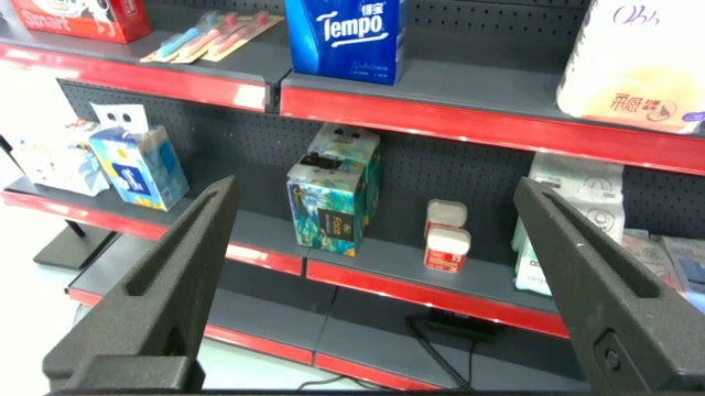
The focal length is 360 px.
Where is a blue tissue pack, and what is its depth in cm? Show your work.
Pixel: (346, 32)
Endpoints: (290, 42), (403, 42)
Apparent size = 403 - 290 = 113 px
Actual size ≈ 15.8 cm
Distance from the camera = focal length × actual size / apparent size = 360 × 15.8 / 113 = 50.3 cm
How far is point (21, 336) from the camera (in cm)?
108.3
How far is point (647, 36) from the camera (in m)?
0.369
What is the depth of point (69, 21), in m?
0.615
